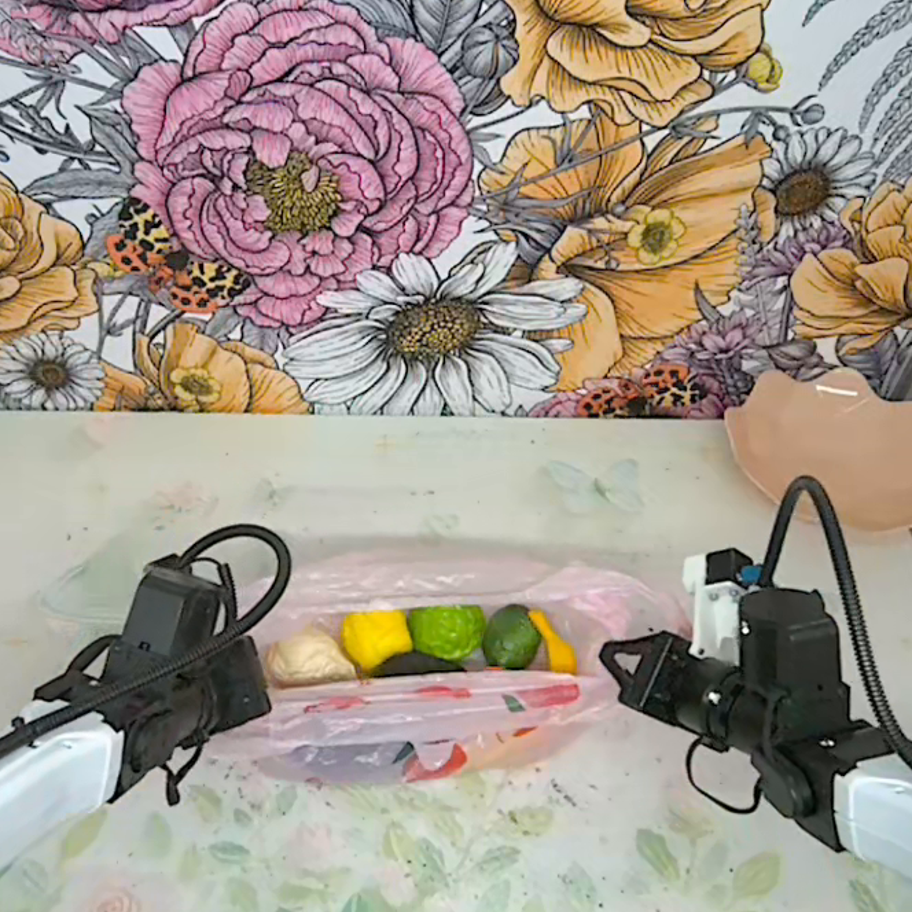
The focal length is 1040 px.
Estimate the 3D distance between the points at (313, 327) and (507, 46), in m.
0.362
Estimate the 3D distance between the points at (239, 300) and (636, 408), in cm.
50.1
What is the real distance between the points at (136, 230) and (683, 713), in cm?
71.0
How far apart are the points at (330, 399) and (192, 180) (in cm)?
31.8
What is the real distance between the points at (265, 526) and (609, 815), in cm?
42.1
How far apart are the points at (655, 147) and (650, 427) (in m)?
0.371
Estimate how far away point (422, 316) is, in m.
1.158
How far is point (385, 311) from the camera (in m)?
1.152
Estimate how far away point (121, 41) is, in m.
0.930
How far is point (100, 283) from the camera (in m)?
1.126
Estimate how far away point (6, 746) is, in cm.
57.0
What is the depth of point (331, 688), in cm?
90.3
